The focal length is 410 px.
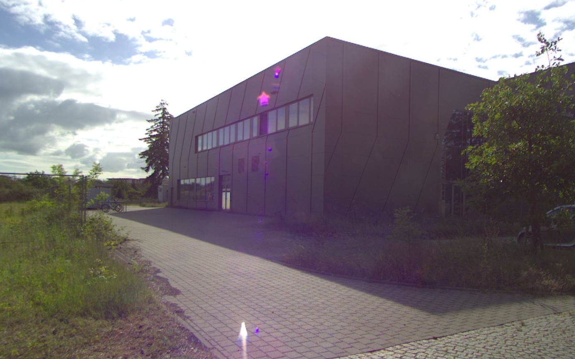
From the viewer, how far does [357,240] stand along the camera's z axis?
9.57 metres

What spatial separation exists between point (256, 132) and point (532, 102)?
20.8 metres

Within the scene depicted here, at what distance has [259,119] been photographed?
98.5ft

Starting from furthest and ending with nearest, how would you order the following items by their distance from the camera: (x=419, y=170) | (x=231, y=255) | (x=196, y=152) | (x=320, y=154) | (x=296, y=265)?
(x=196, y=152) > (x=419, y=170) > (x=320, y=154) > (x=231, y=255) > (x=296, y=265)

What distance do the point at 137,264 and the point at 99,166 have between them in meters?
9.44

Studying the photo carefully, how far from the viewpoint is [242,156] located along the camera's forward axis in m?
31.5

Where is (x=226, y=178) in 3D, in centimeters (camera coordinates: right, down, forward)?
(-493, -5, 3295)

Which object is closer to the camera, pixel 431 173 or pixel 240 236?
pixel 240 236

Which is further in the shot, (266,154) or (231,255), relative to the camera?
(266,154)

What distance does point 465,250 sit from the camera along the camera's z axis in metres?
9.68

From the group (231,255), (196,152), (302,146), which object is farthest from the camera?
(196,152)

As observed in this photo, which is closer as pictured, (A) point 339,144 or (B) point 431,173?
(A) point 339,144

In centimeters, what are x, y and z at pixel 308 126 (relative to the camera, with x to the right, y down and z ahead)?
(117, -296, 2412)

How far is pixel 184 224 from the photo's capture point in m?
16.9

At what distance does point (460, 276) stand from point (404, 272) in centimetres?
105

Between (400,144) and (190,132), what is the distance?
22.8m

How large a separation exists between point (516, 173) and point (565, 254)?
2.09 meters

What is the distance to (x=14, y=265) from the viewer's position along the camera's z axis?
6.79m

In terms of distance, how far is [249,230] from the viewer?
49.4 ft

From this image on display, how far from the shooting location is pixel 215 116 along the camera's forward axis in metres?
36.5

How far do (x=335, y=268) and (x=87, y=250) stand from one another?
202 inches

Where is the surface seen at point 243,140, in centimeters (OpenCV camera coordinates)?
(-343, -282, 3143)

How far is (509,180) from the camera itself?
10.9 metres
